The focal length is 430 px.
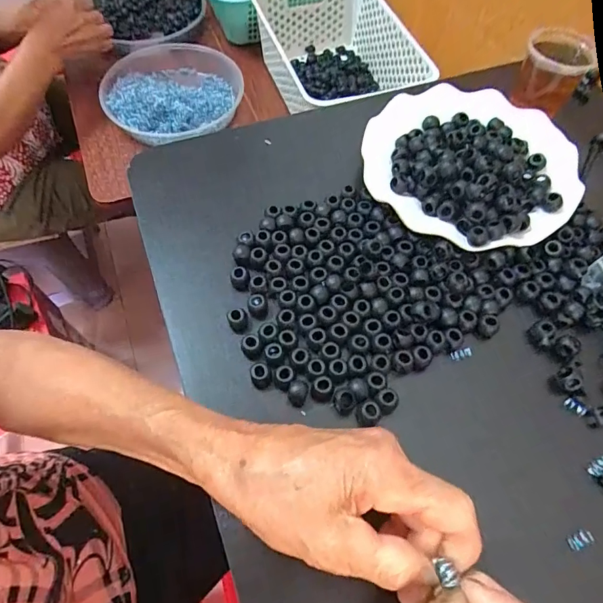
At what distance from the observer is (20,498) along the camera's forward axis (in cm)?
32.4

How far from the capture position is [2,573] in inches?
9.34

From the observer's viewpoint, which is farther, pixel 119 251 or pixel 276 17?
pixel 119 251

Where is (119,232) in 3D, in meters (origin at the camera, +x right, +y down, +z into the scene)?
(-0.607, -0.232, 1.448)

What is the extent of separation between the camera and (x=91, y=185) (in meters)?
0.668

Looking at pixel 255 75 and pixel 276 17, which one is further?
pixel 255 75

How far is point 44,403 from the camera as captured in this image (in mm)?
267

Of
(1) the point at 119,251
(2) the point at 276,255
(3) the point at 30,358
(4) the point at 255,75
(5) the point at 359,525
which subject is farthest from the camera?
(1) the point at 119,251

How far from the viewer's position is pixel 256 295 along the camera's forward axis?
0.321 meters

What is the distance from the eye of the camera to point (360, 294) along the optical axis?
1.051 feet

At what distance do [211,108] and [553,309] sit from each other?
1.972 feet

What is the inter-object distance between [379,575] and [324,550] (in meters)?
0.029

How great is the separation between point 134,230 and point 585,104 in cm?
132.7

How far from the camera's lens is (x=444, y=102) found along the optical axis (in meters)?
0.408

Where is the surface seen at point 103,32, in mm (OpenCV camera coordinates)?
(-318, -431, 696)

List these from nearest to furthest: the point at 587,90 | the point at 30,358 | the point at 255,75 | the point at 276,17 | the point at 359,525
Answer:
the point at 359,525 < the point at 30,358 < the point at 587,90 < the point at 276,17 < the point at 255,75

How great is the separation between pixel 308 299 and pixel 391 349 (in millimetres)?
69

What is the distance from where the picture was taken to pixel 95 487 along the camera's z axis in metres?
0.385

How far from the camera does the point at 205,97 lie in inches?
28.45

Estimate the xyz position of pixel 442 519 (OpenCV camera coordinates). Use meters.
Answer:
(0.063, 0.098, 0.195)

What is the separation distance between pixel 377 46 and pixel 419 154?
1.634 feet

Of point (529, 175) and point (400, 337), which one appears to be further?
point (529, 175)

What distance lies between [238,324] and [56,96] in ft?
2.833
